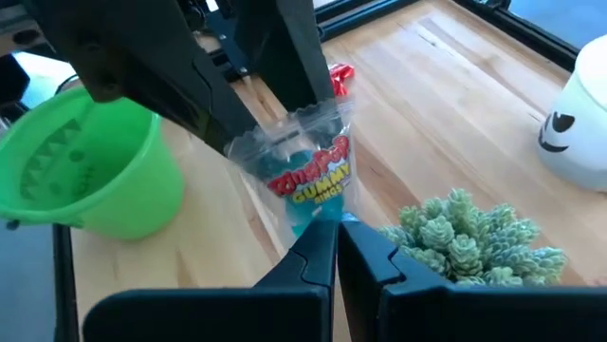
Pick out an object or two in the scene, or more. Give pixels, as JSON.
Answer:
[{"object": "clear gummy packet", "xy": [309, 176]}]

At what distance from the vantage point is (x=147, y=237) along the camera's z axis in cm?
38.2

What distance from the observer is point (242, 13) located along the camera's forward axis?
0.122 meters

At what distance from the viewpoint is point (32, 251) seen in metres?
0.390

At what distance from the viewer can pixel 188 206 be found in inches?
15.73

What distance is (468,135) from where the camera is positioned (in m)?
0.412

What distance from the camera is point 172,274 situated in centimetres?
35.3

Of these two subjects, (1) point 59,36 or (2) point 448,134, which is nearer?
(1) point 59,36

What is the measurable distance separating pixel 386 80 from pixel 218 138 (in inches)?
16.99

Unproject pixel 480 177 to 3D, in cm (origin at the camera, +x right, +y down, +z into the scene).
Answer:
(21.1, 0.8, 37.8)

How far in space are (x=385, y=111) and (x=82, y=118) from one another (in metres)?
0.392

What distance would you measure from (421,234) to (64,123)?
1.304ft

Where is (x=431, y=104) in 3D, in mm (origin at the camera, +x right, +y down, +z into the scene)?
(177, -98, 449)

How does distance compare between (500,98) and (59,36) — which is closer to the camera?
(59,36)

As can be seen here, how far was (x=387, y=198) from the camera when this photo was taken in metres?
0.376

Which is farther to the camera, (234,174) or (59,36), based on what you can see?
(234,174)

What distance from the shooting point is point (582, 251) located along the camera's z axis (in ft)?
1.049

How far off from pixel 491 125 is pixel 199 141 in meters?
0.416
